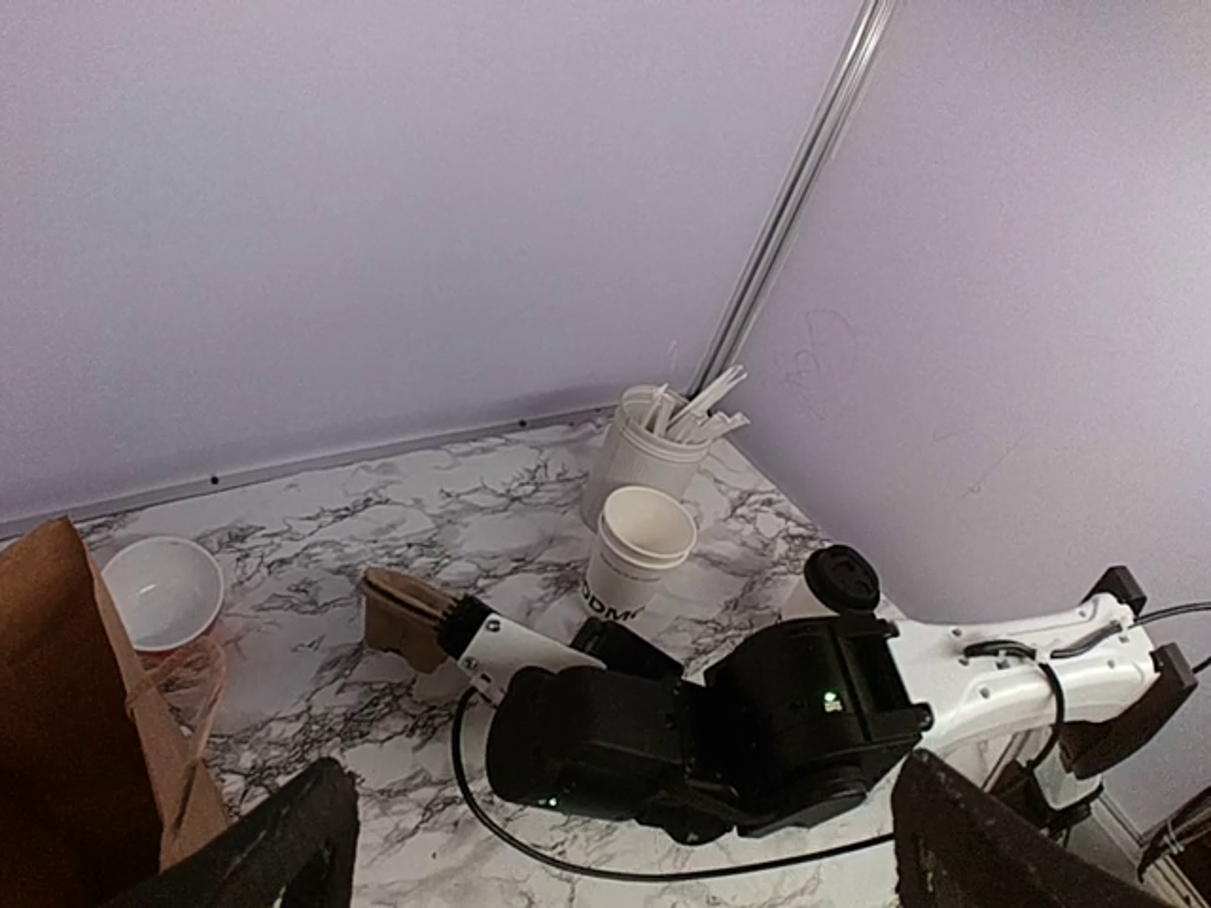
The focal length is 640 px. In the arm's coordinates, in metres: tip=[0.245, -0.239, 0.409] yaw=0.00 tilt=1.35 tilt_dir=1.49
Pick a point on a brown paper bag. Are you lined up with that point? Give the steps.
Brown paper bag: pixel (110, 804)
Where the gripper would land if it went straight down: below the image
Offset right in the image ≈ -0.233 m
Offset up in the image ≈ 0.047 m
Image right, in the arm's axes = (cos(yaw), sin(yaw)) = (cos(0.00), sin(0.00)) = (1.000, 0.000)
Image up, in the arm's axes = (-sin(yaw), cos(yaw)) = (0.000, 1.000)
Move = offset right × image right + offset up × image up = -0.233 × (1.000, 0.000) + 0.047 × (0.000, 1.000) = (-0.233, 0.047) m
New position = tip + move = (0.245, -0.239) + (-0.233, 0.047) = (0.012, -0.192) m
Distance to move = √((-0.233)² + 0.047²) = 0.238 m
Lined up (within 0.02 m)? 0.238 ≥ 0.02, so no
